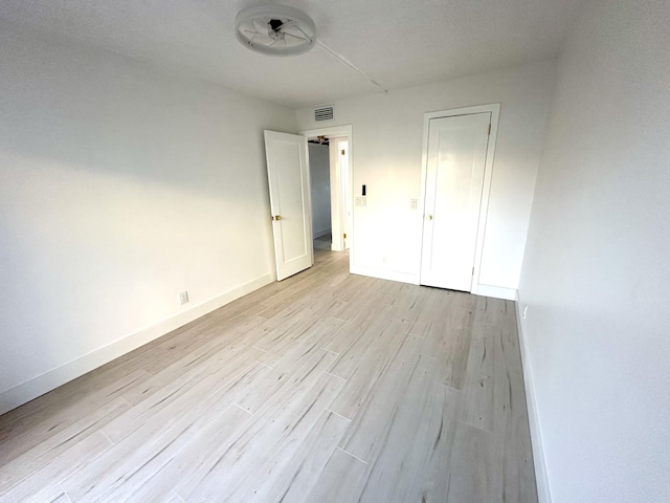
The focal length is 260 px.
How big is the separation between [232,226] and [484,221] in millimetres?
2973

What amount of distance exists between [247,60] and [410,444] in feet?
10.1

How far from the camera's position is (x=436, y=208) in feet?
10.7

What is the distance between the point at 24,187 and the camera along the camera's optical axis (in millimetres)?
1762

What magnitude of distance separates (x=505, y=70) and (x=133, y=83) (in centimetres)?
344

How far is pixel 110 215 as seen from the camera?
2170mm

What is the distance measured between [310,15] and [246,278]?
278 cm

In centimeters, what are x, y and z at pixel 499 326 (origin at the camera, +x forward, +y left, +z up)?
(258, -161, -73)

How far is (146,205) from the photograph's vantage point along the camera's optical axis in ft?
7.84

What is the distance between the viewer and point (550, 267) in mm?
1674

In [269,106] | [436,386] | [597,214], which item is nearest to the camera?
[597,214]

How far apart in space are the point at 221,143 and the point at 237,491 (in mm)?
3024

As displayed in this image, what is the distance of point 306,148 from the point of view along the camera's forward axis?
4.02 metres

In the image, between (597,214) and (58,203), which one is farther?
(58,203)

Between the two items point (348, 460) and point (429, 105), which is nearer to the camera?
point (348, 460)

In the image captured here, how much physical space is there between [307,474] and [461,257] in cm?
279

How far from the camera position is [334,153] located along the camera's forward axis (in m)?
5.04

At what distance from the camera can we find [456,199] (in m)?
3.14

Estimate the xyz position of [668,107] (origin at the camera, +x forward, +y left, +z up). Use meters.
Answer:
(0.66, -0.84, 0.36)

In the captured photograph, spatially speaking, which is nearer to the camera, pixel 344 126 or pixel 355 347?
pixel 355 347

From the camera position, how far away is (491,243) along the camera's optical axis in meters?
3.07

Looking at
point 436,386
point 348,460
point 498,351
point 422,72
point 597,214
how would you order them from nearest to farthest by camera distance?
point 597,214 < point 348,460 < point 436,386 < point 498,351 < point 422,72

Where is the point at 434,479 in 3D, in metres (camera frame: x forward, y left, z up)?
(1.30, -0.49, -1.12)
